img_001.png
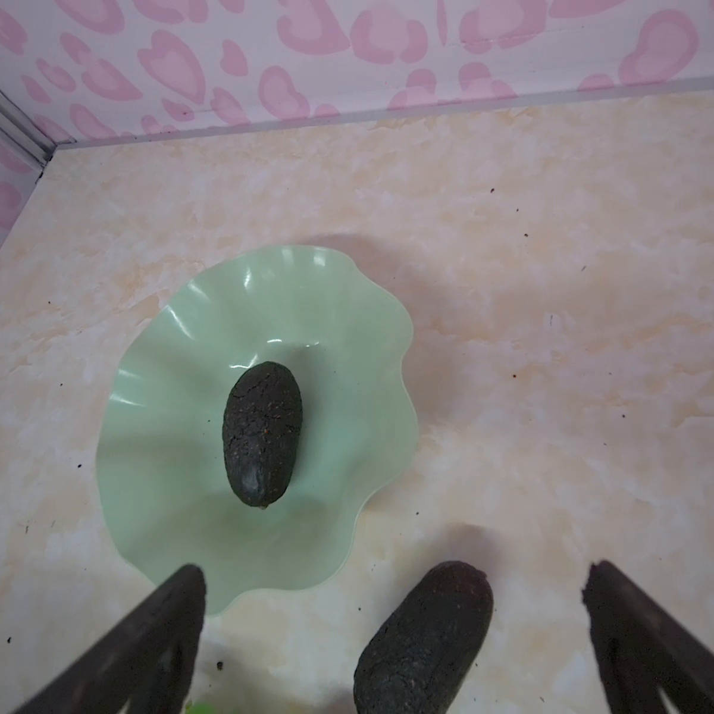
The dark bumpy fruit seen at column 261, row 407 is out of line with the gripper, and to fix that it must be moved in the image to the right.
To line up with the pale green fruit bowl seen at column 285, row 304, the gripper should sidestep left.
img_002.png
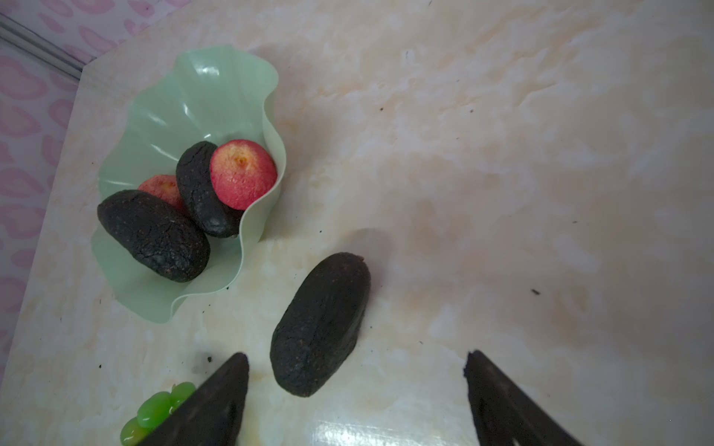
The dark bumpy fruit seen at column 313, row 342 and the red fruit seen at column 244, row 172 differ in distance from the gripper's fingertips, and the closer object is the dark bumpy fruit.
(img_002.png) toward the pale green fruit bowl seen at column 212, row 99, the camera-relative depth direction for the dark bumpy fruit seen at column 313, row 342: farther
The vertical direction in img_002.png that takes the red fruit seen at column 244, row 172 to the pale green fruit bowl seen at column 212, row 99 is up.
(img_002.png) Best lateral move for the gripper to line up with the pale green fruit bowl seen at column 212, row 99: left.
